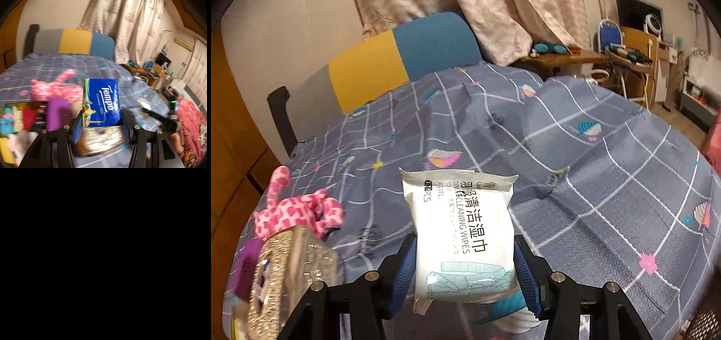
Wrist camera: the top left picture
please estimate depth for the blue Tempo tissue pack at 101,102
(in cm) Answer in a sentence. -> Measured from the camera, the blue Tempo tissue pack at 101,102 is 10.4 centimetres away.
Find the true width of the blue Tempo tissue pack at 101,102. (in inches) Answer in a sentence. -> Edge to edge, the blue Tempo tissue pack at 101,102 spans 2.0 inches.
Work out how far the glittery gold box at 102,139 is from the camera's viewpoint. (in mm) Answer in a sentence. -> The range from the camera to the glittery gold box at 102,139 is 165 millimetres.
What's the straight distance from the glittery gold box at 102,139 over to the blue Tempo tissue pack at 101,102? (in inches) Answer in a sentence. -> A string stretched from the glittery gold box at 102,139 to the blue Tempo tissue pack at 101,102 would measure 4.7 inches.
